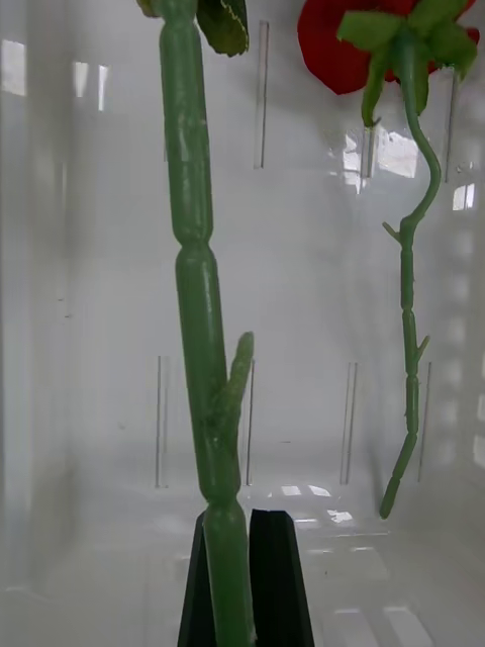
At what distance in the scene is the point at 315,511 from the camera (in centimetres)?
23.5

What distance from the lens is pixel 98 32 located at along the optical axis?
0.20 metres

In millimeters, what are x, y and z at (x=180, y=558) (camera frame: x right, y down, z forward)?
(-31, 129, 217)

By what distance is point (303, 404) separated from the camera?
22.8 cm

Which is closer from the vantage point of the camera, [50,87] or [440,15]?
[440,15]

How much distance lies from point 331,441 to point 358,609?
0.08 meters

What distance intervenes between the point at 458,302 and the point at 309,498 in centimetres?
14.3

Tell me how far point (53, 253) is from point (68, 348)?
0.165ft

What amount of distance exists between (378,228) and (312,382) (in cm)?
9.5

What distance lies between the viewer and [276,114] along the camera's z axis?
21.4 cm

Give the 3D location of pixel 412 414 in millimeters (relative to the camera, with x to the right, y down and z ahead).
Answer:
(104, 54, 235)

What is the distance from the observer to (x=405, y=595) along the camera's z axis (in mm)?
204

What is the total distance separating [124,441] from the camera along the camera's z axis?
0.728 feet

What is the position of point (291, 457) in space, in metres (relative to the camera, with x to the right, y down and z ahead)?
(0.031, 0.077, 0.230)

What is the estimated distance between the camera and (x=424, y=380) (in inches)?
9.16

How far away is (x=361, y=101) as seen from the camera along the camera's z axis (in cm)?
21.7

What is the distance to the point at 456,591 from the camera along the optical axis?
0.669 ft

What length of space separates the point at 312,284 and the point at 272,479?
0.376ft

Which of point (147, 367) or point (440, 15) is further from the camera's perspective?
point (147, 367)

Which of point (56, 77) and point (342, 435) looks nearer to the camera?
point (56, 77)

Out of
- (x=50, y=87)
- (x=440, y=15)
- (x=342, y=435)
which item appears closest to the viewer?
(x=440, y=15)

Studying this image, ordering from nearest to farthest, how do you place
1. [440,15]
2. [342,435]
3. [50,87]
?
1. [440,15]
2. [50,87]
3. [342,435]

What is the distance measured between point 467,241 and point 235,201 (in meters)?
0.13
